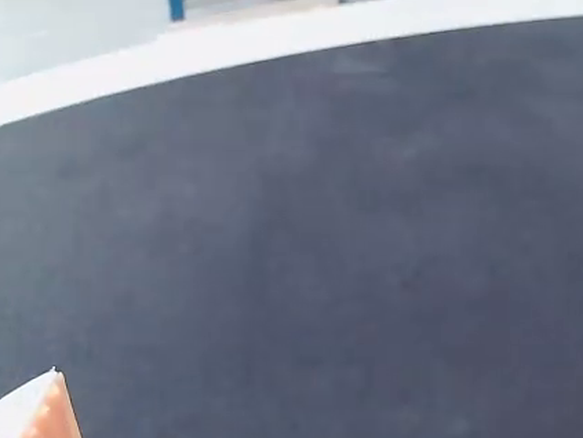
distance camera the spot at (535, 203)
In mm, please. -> The camera sees the spot at (535, 203) at a depth of 594 mm.
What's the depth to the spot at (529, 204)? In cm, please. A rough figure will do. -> In camera coordinates, the spot at (529, 204) has a depth of 59 cm.
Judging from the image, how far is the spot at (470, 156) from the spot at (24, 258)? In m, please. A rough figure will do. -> Measured point to point, the spot at (470, 156) and the spot at (24, 258) are 0.40 m apart.
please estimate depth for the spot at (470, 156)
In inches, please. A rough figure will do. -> The spot at (470, 156) is at a depth of 26 in.
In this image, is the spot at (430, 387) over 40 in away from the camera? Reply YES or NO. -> NO
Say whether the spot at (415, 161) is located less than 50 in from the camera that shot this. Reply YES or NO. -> YES
